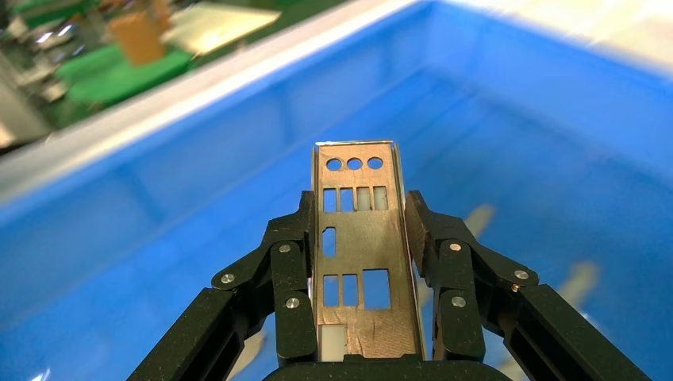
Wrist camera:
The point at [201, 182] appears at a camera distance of 27 cm.
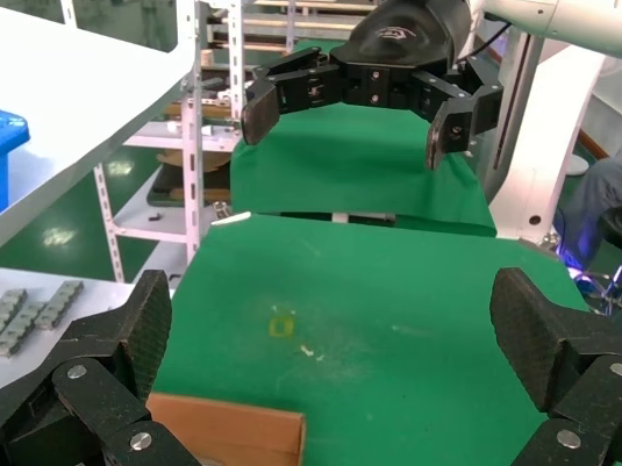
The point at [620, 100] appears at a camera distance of 352 cm.
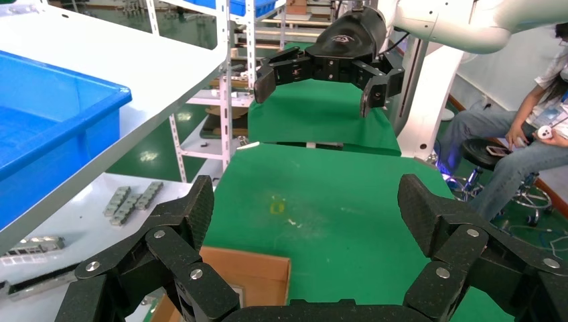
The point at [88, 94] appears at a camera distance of 35 cm.
